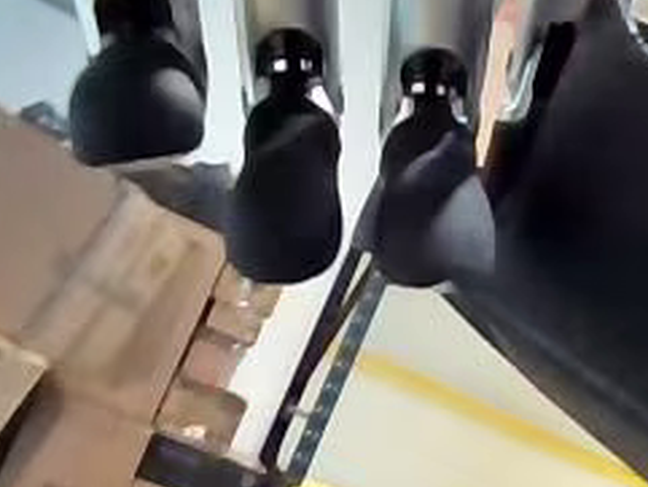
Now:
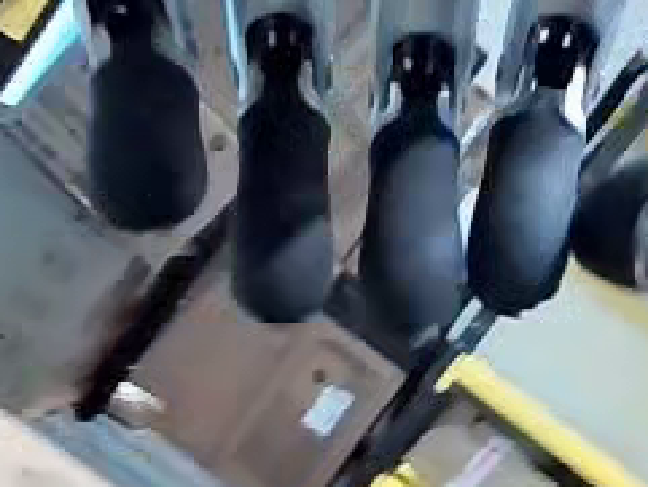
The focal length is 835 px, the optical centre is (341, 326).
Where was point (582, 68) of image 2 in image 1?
moved
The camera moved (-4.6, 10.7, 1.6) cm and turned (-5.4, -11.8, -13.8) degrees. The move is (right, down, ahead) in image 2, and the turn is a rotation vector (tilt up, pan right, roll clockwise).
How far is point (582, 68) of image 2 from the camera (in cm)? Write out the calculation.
Match in image 1: it moved, so can't triangulate
Estimated depth ≈ 15.3 cm
